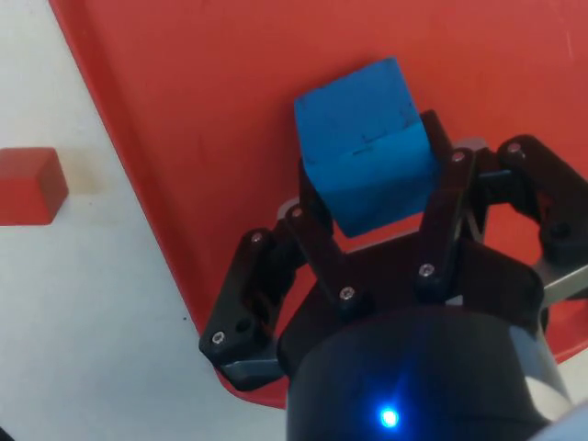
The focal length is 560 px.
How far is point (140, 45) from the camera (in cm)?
26.2
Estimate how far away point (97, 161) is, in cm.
29.9
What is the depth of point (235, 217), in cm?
31.9
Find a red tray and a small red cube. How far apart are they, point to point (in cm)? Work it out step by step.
Red tray: pixel (184, 110), depth ≈ 28.1 cm
Small red cube: pixel (28, 184), depth ≈ 27.0 cm
Gap across the image ≈ 8.1 cm
Depth gap = 28.1 − 27.0 = 1.1 cm
Distance = √(gap across the image² + depth gap²) = √(8.1² + 1.1²) = 8.2 cm
